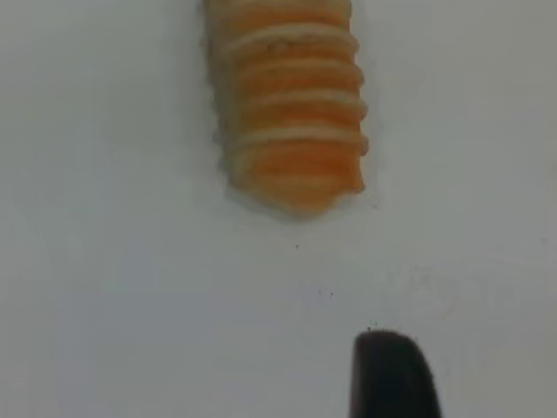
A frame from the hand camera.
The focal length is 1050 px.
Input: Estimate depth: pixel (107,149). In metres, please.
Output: 0.456
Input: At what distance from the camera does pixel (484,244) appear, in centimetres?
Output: 46.0
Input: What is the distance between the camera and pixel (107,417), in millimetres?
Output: 420
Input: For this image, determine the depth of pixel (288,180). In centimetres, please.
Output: 42.2
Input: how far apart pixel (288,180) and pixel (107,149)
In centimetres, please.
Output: 8.7
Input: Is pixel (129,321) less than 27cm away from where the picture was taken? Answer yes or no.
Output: no
